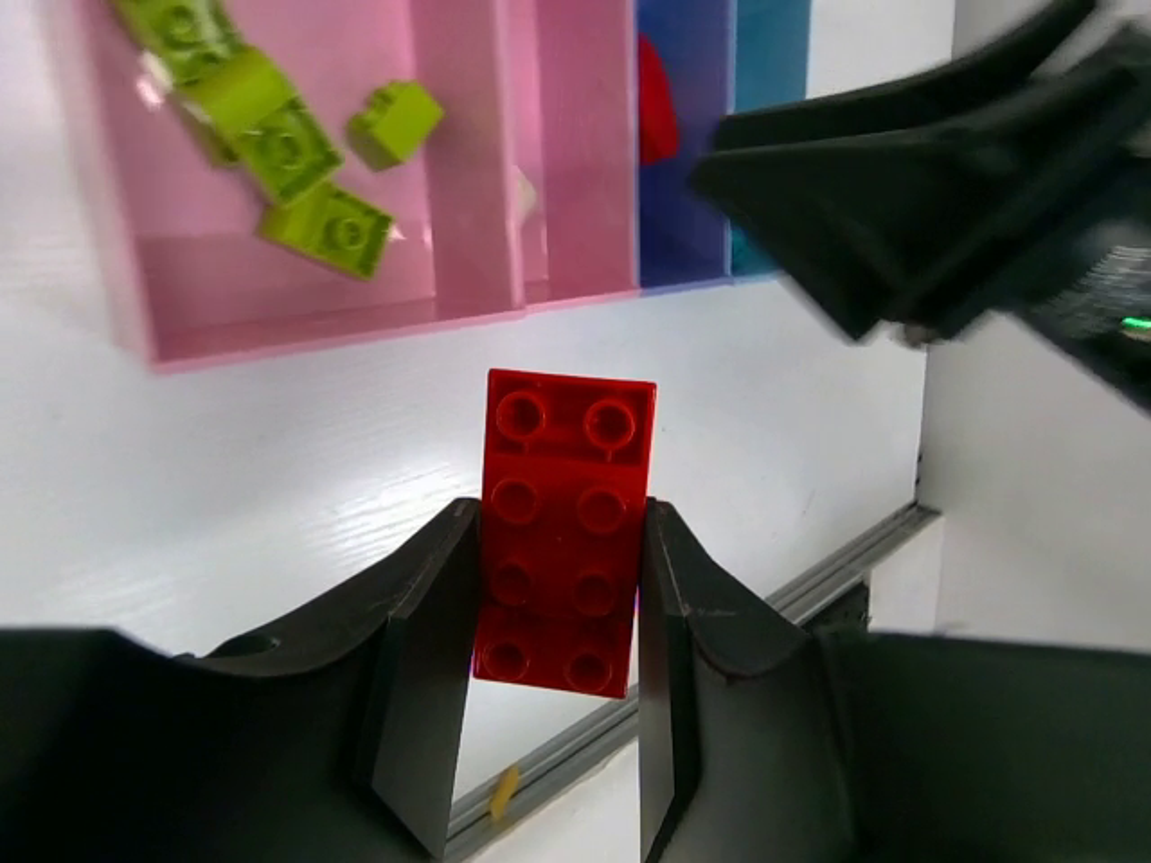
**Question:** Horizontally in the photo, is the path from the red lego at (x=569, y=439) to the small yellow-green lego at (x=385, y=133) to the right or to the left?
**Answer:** left

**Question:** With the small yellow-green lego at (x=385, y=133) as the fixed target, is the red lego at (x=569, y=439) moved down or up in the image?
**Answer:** up

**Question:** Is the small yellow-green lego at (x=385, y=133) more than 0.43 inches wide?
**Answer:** Yes.

